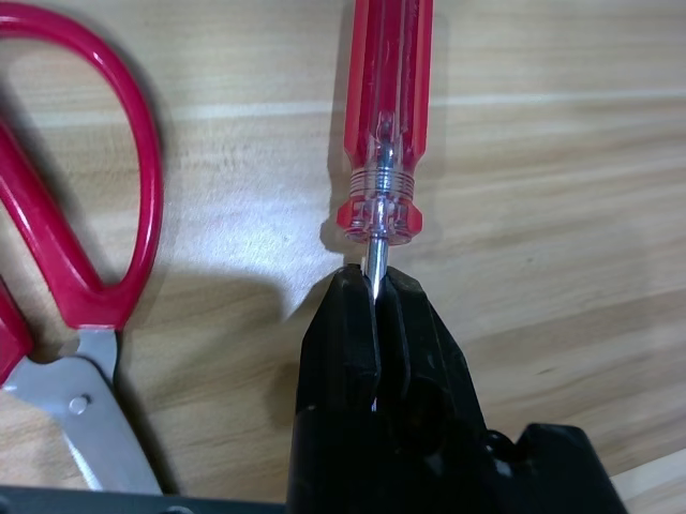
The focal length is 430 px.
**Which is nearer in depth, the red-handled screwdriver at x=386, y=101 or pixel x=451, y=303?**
the red-handled screwdriver at x=386, y=101

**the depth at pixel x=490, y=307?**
approx. 13.4cm

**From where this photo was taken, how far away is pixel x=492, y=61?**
approx. 14.7cm

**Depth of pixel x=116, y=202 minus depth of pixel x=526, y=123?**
approx. -2.5cm

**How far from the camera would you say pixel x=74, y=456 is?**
approx. 10.8cm

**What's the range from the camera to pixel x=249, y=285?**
approx. 12.4cm

